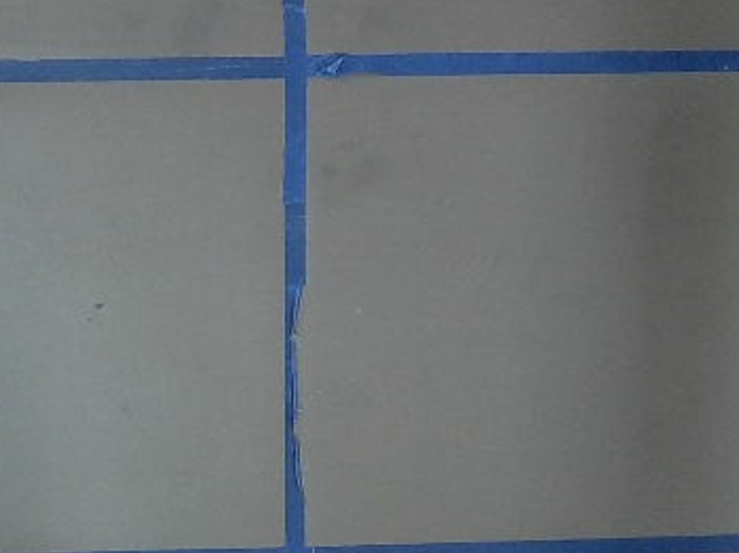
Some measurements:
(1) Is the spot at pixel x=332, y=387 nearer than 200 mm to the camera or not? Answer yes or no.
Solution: no
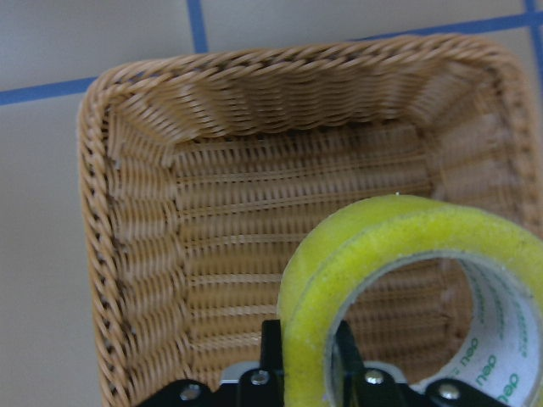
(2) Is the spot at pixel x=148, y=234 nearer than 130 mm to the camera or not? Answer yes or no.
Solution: no
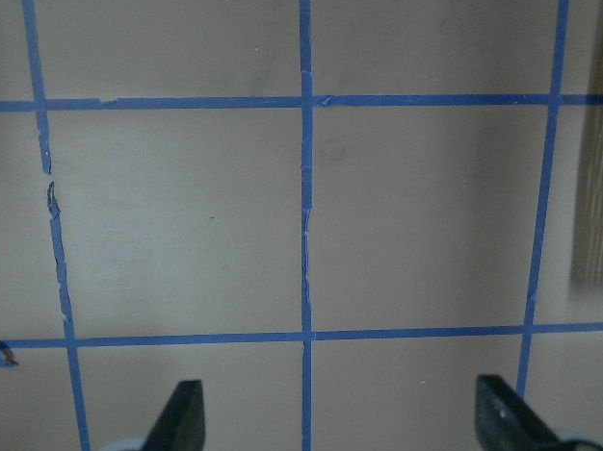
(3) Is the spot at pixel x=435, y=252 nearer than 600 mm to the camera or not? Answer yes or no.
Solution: yes
